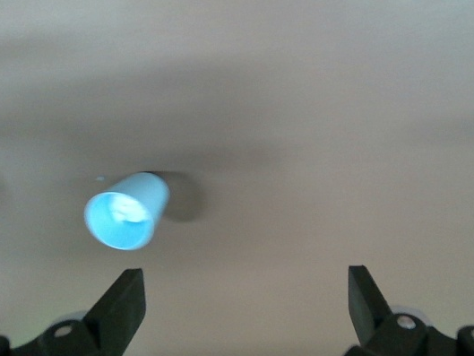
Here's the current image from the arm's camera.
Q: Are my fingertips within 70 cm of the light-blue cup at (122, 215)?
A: yes
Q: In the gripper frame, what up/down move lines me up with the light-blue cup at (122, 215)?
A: 5.2 cm down
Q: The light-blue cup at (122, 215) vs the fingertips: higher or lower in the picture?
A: higher
